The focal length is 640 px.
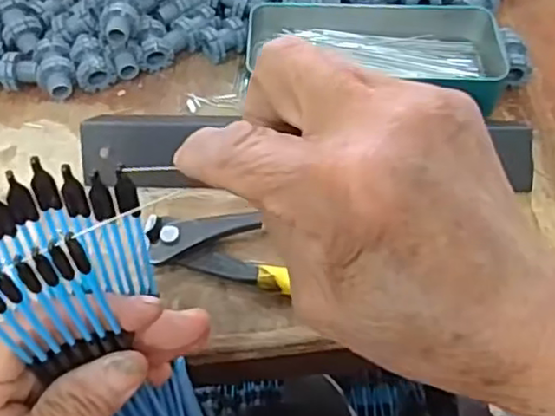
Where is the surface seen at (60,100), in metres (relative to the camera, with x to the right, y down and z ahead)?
(-0.138, -0.069, 0.398)

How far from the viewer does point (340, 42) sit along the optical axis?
0.409 metres

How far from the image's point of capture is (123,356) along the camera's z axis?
24.4 centimetres

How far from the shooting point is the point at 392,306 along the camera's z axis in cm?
16.2

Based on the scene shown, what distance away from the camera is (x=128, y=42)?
39.1 cm

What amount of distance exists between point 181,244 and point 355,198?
19.5 cm

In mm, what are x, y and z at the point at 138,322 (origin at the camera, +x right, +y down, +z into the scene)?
(-50, 40, 235)

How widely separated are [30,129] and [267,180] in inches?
10.54

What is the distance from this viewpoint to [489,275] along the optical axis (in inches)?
6.49

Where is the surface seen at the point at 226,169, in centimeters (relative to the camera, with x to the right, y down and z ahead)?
(-1.4, -1.1, 17.5)

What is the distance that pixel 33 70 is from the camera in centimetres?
39.0

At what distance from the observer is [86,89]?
0.395 meters

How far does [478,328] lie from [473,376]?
15 mm

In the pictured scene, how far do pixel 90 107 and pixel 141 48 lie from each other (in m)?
0.049

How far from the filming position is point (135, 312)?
0.771ft

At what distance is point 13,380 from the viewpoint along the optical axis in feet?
0.761
